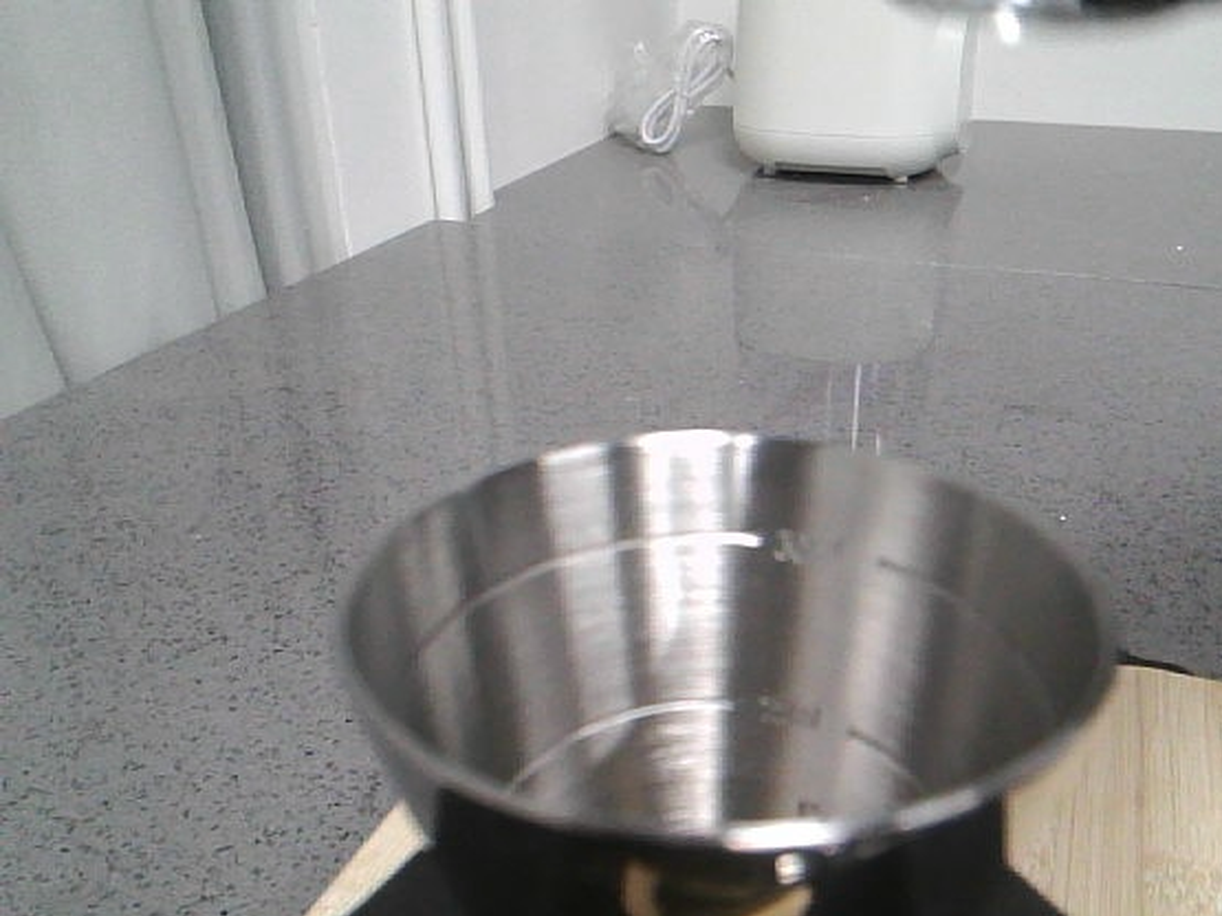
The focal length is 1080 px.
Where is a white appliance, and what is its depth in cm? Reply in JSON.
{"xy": [848, 86], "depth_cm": 95.0}
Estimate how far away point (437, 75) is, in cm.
81.2
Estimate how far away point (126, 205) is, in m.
0.58
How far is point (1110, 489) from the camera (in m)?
0.47
